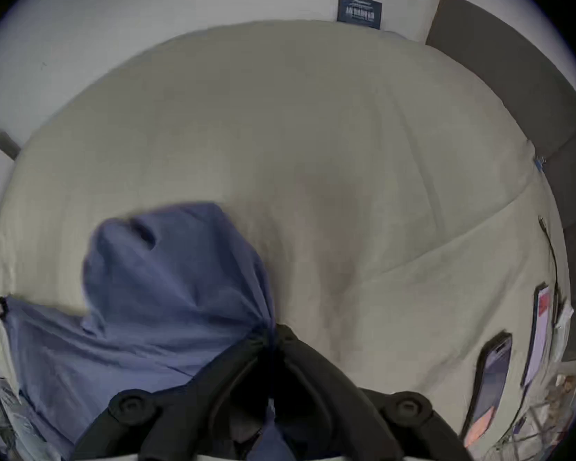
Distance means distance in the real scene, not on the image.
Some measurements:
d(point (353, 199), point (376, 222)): 26 mm.
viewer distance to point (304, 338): 121 mm.
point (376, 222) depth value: 146 mm.
